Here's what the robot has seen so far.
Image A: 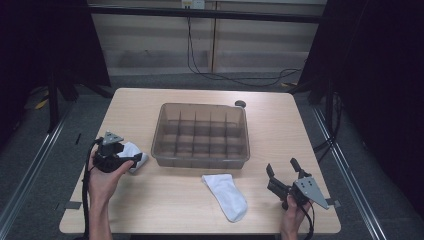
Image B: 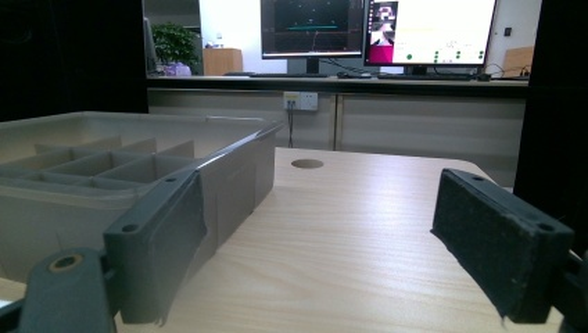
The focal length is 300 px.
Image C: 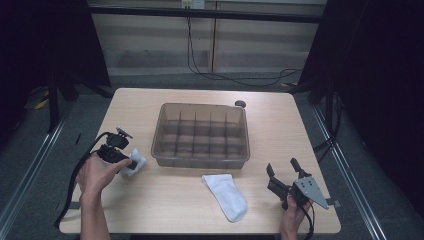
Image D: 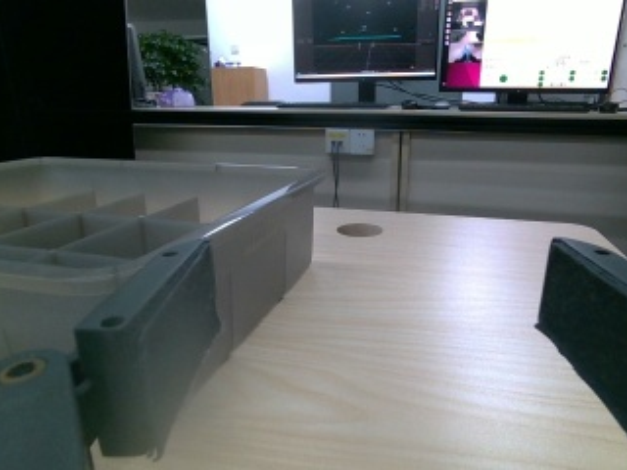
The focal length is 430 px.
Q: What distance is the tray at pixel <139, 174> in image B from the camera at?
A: Its depth is about 11.7 in.
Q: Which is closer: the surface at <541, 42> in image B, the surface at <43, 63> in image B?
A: The surface at <541, 42> in image B is closest.
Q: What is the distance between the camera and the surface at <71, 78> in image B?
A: Maybe 47.2 in.
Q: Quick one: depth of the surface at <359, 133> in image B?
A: Roughly 51.5 in.
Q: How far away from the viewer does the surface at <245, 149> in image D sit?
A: Roughly 59.1 in.
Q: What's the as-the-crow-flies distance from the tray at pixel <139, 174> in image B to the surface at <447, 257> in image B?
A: Just about 11.2 in.
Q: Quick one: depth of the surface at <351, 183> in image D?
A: Roughly 55.5 in from the viewpoint.
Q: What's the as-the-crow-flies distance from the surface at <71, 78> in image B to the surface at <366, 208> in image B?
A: Approximately 53.9 in.
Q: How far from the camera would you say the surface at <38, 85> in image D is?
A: I'd say 49.6 in.
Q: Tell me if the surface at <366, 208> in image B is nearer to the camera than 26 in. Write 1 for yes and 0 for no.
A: 1
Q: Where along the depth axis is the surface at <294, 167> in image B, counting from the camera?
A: About 17.4 in.
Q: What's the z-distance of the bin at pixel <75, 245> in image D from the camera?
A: Somewhere near 10.8 in.
